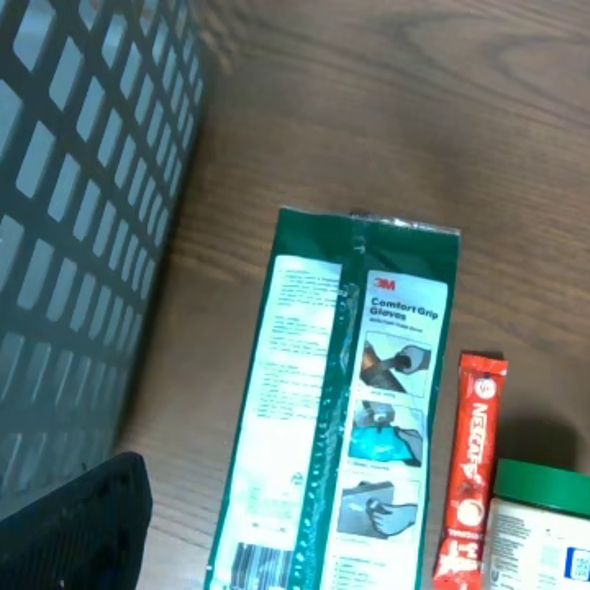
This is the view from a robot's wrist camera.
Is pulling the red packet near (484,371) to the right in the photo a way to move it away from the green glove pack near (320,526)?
yes
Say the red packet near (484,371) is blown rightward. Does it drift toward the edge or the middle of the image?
the edge
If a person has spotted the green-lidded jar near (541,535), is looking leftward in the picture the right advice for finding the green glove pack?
yes
